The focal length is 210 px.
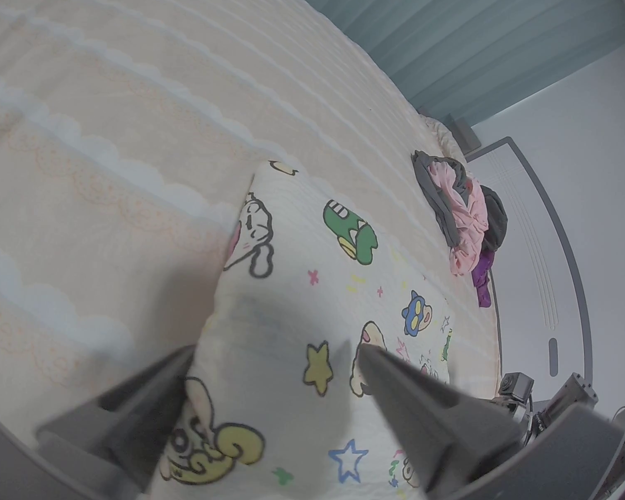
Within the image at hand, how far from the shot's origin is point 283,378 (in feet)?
0.221

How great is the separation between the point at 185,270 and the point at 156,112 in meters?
0.102

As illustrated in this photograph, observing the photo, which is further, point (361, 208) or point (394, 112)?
point (394, 112)

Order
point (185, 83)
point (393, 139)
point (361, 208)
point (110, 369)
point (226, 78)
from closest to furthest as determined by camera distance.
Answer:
point (110, 369)
point (185, 83)
point (226, 78)
point (361, 208)
point (393, 139)

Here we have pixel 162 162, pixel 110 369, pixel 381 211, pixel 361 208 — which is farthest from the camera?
pixel 381 211

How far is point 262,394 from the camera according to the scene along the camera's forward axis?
6.0 cm

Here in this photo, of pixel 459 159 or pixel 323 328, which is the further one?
pixel 459 159

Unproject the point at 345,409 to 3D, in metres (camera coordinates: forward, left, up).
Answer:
(0.086, -0.017, -0.073)

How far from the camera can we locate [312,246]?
3.88 inches

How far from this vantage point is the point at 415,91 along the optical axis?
1.187 m

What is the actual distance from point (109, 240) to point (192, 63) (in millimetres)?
162

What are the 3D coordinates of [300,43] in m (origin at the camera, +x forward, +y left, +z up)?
(0.294, 0.007, 0.372)

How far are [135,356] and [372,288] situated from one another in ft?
0.434

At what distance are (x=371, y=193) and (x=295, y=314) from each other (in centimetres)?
20.1

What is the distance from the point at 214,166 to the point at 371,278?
12.0cm

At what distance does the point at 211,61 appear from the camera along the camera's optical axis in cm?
13.8

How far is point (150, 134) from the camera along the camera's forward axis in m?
0.092

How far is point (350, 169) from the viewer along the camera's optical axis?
229mm

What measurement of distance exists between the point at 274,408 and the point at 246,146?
5.98 inches

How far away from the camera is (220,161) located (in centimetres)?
12.0

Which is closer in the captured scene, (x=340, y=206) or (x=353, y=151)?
(x=340, y=206)

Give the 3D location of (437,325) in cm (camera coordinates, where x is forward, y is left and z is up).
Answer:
(21.7, -13.8, -8.2)

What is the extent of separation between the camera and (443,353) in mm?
235
